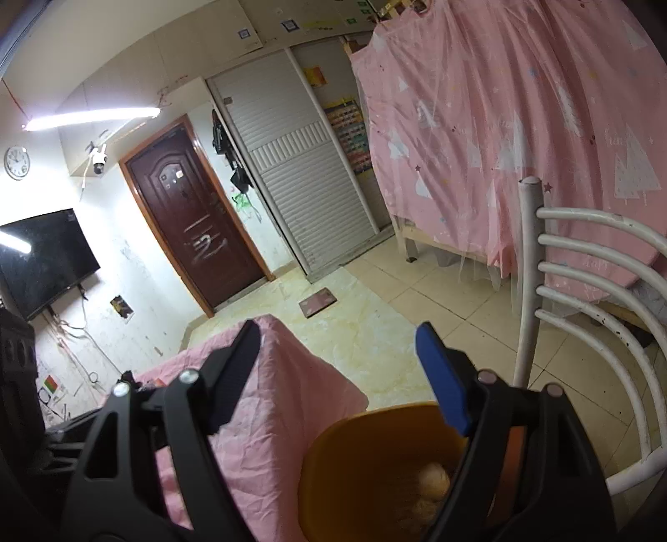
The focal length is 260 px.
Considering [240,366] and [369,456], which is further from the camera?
[369,456]

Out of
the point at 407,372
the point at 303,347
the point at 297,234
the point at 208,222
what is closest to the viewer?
the point at 303,347

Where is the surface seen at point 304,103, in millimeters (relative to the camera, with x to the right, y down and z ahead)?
(-276, -1303, 1799)

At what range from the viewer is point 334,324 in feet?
5.239

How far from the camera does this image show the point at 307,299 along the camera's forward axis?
2022 millimetres

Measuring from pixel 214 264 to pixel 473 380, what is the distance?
282.2cm

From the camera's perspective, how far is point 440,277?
151.8 cm

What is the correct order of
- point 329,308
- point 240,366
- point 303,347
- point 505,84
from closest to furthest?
1. point 240,366
2. point 303,347
3. point 505,84
4. point 329,308

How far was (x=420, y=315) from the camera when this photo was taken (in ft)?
4.342

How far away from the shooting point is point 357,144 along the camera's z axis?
208.8 cm

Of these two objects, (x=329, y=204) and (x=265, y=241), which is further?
(x=265, y=241)

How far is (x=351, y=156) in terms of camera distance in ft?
6.877

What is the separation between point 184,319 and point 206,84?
2.394 metres

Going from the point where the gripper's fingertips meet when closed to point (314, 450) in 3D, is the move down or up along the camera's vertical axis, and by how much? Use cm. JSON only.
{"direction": "down", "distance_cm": 20.5}

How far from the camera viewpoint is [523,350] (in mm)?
304

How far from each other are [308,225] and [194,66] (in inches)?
68.01

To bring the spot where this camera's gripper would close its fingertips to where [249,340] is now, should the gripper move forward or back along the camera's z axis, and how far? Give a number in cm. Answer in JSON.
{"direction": "back", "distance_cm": 3.0}

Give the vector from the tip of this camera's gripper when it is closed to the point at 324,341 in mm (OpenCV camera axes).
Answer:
(-79, 434, 1367)

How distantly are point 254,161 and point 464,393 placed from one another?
80.53 inches

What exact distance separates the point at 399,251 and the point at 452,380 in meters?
2.020

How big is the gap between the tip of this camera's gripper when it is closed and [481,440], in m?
0.090

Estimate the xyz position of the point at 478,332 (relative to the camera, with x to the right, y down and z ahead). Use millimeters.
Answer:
(652, 324, 1030)

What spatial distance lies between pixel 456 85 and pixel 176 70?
2022mm

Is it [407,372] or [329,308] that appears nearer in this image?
[407,372]

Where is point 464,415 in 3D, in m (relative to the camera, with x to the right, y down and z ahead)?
(0.039, 0.048, 0.063)

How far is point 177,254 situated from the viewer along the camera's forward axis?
235.7 cm

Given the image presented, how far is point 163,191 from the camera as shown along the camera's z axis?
2.174 m
